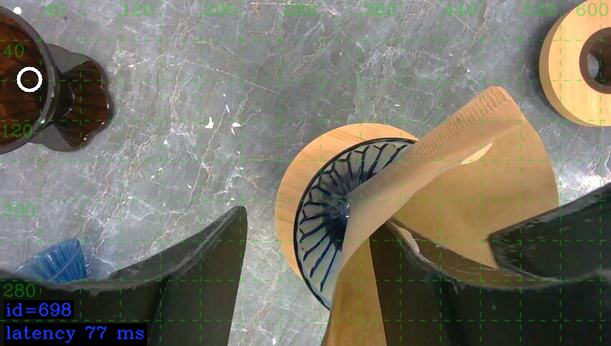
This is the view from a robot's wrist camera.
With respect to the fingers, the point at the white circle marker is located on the left.
